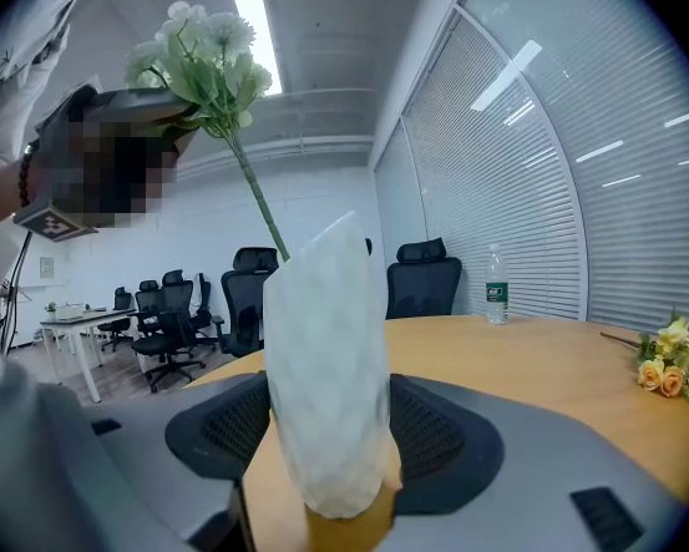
What distance separates pixel column 173, row 329 from the camera? No need to be exact. Reply in plain English.
I'd estimate 1.4 meters.
How far from the camera would you say pixel column 429, row 303 is? No need to be exact. Reply in plain English.
Maybe 1.2 meters.
please estimate depth for pixel column 383, row 237
No need to be exact. Reply in plain English.
2.6 meters, roughly.
hey which is further back, pixel column 197, row 329 or the white vase at column 325, row 373
Reply in plain English.
Pixel column 197, row 329.
Judge whether pixel column 398, row 140 lies more than 3.8 meters away from the camera.
No
Estimate depth: pixel column 258, row 180. No need to be exact. Reply in plain English.
2.7 meters.
What distance separates pixel column 212, row 199 from the camera? No need to be exact. Reply in plain English.
The camera is 2.6 meters from pixel column 212, row 199.
How far from the white vase at column 325, row 373 is pixel column 197, row 329? No need to be exact. Reply in plain English.
Close to 3.1 meters.
